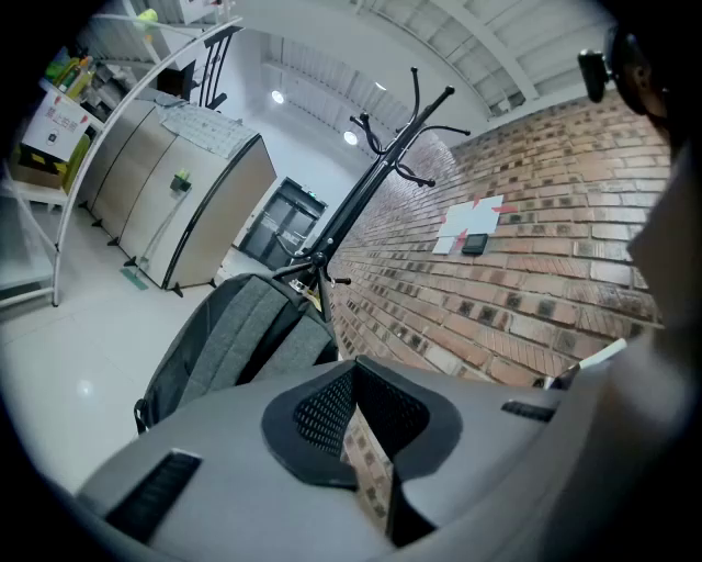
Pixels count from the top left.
Prompt: What distance separates point <365, 147> from the camera (centimeters)? Roughly is fine. Reply in plain English.
Response: Along the camera's viewing axis, point <365, 147> is 477cm out.

Prompt: Give a pixel on a rack, and its distance along the optical axis in centimeters.
Response: <369, 192>, 38cm

Prompt: What distance is the backpack seen at <229, 340> from the camera at (centimeters)? Roughly is fine. Reply in plain English.
Response: In this image, the depth of the backpack seen at <229, 340> is roughly 19cm.

Prompt: how far is point <312, 232> from point <370, 236> in real life
In centimeters, please. Roughly is fine. Reply in plain English.
Response: Point <312, 232> lies at a distance from point <370, 236> of about 414cm.

